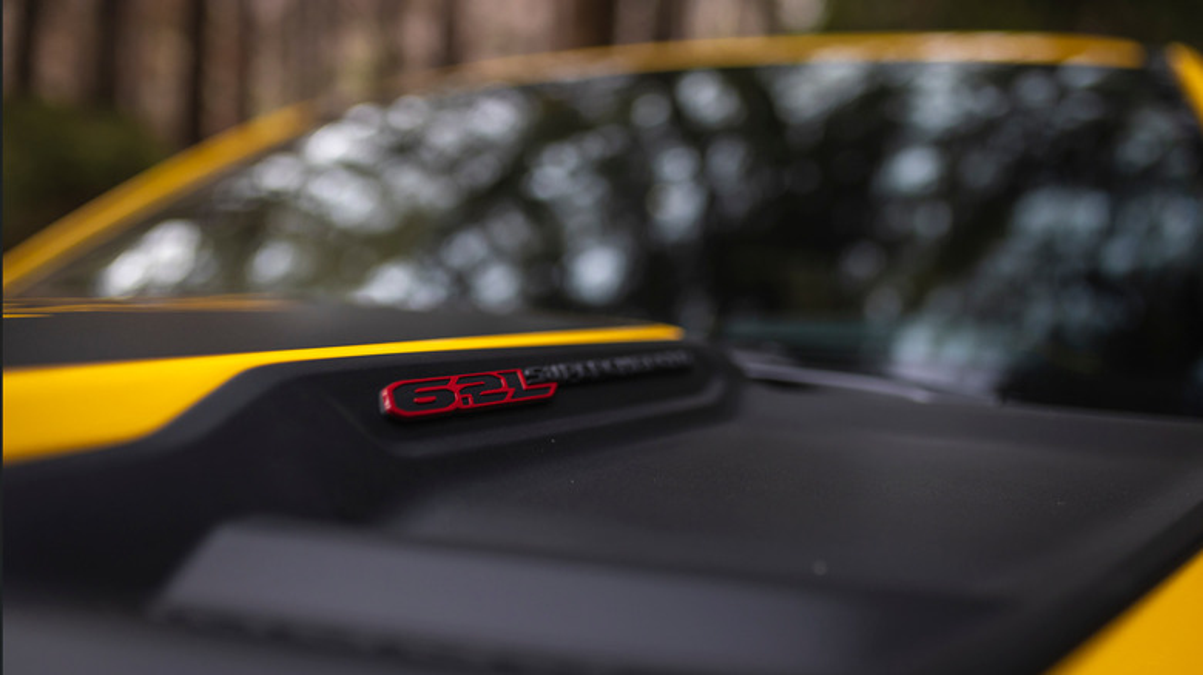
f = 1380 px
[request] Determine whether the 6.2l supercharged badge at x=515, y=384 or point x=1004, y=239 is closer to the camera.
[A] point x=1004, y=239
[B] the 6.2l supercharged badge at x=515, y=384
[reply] B
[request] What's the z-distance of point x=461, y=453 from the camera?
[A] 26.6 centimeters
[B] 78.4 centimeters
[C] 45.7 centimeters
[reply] B
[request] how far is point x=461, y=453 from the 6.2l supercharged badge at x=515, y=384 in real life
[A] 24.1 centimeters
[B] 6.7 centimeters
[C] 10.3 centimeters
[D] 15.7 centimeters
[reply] B
